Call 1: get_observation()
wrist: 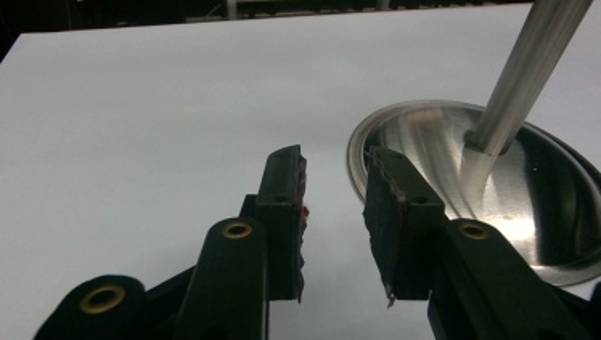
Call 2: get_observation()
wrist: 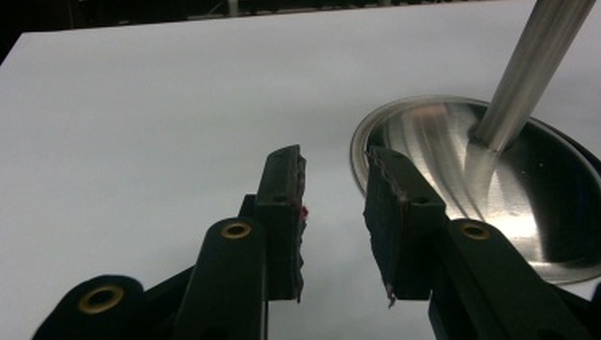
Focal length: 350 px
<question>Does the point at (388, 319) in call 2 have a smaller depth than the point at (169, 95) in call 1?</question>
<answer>yes</answer>
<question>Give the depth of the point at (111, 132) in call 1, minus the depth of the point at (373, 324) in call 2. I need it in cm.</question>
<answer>8.3</answer>
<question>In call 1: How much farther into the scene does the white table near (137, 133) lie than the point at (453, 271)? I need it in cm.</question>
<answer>14.9</answer>
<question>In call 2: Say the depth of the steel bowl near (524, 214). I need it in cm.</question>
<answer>17.3</answer>
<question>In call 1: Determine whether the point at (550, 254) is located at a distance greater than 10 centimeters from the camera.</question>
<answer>yes</answer>
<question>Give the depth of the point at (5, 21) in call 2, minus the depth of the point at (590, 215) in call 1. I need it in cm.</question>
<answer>93.5</answer>
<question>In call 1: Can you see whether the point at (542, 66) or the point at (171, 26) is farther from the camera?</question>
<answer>point at (171, 26)</answer>
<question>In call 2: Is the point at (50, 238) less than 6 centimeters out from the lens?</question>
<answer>no</answer>
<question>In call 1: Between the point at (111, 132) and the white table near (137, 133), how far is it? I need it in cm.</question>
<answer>1.6</answer>
